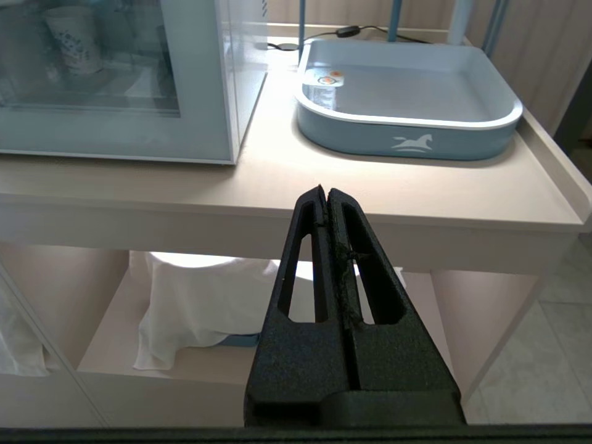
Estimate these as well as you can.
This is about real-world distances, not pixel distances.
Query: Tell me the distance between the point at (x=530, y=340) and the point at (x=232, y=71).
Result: 145.3 cm
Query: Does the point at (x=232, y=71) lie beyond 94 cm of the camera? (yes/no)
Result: no
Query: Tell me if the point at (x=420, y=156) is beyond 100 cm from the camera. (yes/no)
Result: no
